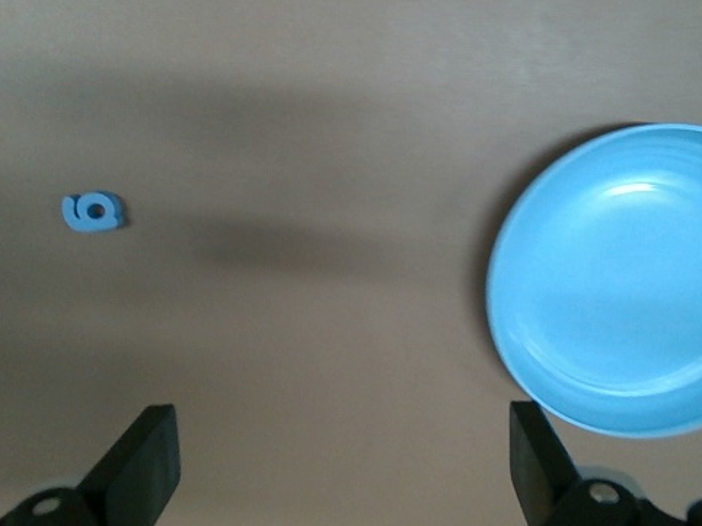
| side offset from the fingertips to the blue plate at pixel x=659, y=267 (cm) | right: 18.7 |
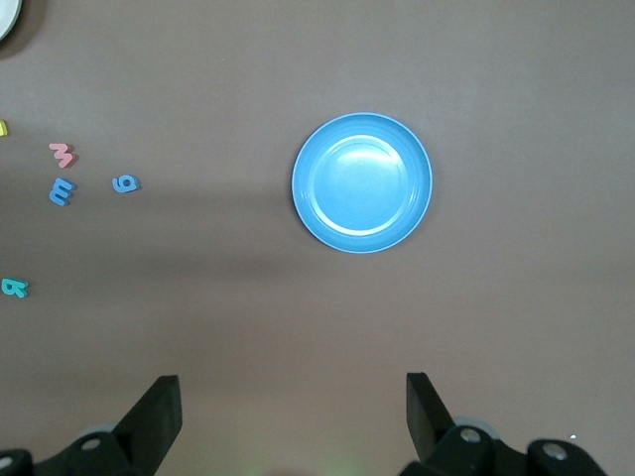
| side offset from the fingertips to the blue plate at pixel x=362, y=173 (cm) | right: 7.7 |
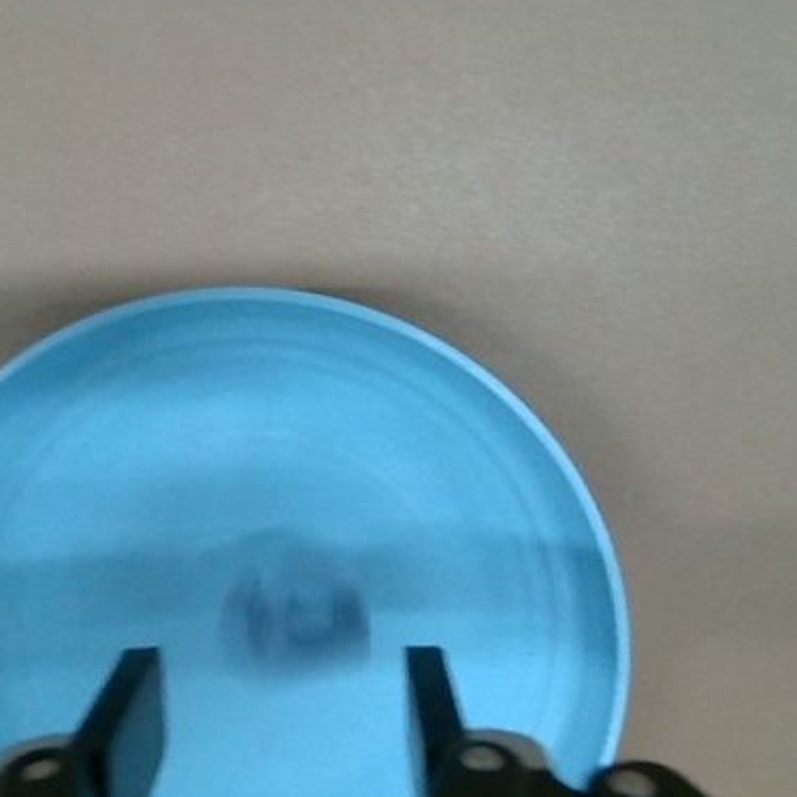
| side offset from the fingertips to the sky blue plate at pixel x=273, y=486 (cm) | left: 0.6 |
